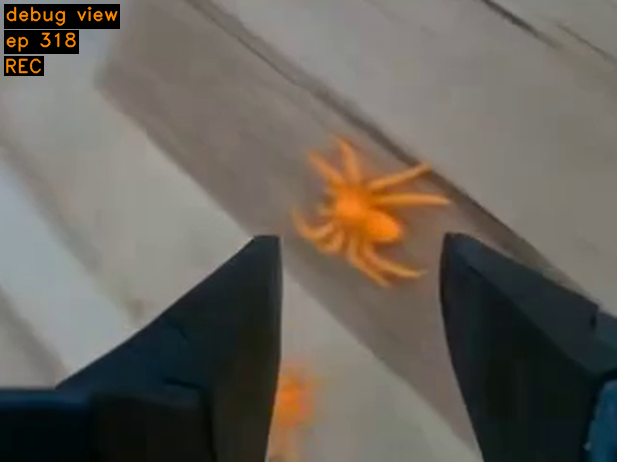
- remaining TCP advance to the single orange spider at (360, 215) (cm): 2.3
